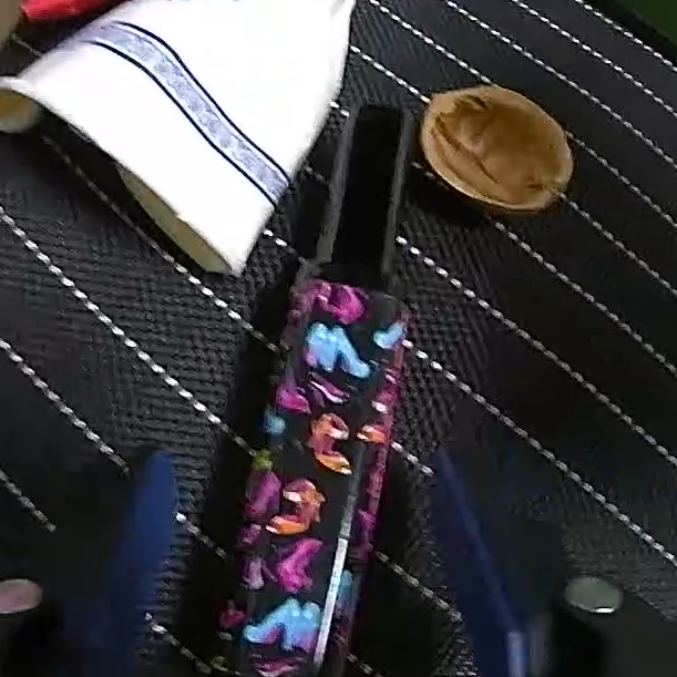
(1) Would pulling the walnut shell to the left bring it closer to the centre of the photo?
Solution: yes
(2) Would the walnut shell have to move rightward in the picture to reach its centre?
Solution: no
